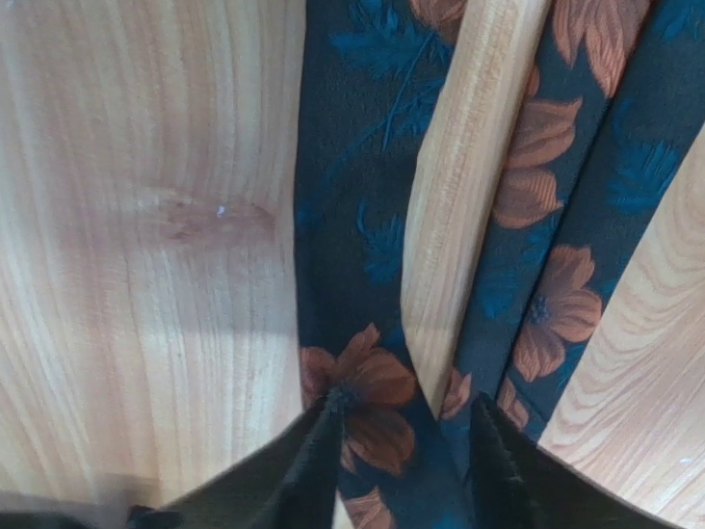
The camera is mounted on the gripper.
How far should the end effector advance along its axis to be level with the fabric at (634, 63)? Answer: 0.039 metres
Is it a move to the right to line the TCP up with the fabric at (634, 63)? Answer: yep
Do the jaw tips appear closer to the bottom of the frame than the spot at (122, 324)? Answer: yep
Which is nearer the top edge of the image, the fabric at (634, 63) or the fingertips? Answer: the fabric at (634, 63)
